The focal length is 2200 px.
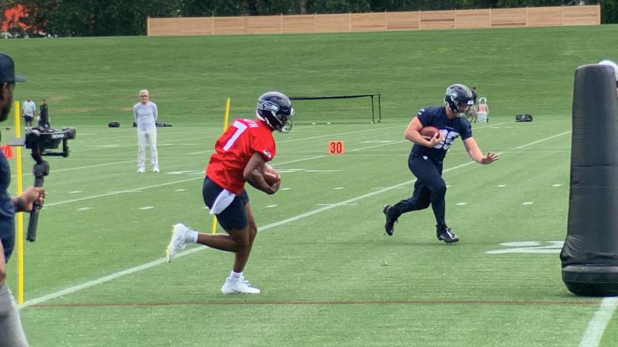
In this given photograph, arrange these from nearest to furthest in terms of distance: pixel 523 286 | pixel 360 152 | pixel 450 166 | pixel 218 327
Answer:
pixel 218 327
pixel 523 286
pixel 450 166
pixel 360 152

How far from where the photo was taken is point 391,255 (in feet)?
70.9

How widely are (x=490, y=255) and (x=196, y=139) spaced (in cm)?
5104

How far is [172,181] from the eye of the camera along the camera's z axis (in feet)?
132

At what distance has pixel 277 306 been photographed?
16.3 m

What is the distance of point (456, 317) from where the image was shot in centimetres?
1519

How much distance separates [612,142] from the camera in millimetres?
16807

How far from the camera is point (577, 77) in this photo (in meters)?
17.0

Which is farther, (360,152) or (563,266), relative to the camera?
(360,152)

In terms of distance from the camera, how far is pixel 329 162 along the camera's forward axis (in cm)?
4924

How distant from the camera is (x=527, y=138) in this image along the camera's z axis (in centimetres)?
6565

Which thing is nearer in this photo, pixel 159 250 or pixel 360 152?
pixel 159 250

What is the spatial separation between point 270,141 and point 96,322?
245 centimetres

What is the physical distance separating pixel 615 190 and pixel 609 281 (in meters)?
0.75

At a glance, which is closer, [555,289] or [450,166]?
[555,289]

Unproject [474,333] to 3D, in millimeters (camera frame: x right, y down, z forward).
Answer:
(1069, 1031, 14154)

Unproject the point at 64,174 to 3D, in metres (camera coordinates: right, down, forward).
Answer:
(-4.96, 0.02, 44.48)

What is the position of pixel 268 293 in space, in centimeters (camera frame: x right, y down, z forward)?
(-32, 96, 1752)

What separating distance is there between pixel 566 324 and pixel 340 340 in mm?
1672

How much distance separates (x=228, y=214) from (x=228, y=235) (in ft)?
1.33

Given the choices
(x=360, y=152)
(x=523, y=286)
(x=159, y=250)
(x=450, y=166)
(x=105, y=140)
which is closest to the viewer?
(x=523, y=286)

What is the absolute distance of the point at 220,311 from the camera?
16.1m

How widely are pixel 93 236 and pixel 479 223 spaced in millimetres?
4721
